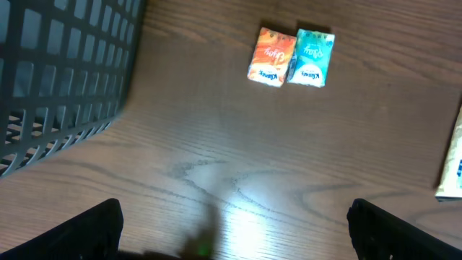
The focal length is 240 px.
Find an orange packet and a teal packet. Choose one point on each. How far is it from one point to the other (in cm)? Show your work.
Orange packet: at (275, 46), depth ≈ 33.0 cm
Teal packet: at (308, 66), depth ≈ 32.6 cm
Offset across the image ≈ 5.4 cm
Depth offset = 33.0 - 32.6 = 0.4 cm
Distance = √(offset across the image² + depth offset²) = √(5.4² + 0.4²) = 5.4 cm
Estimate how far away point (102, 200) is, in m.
0.408
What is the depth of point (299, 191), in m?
0.387
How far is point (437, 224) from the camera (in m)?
0.382
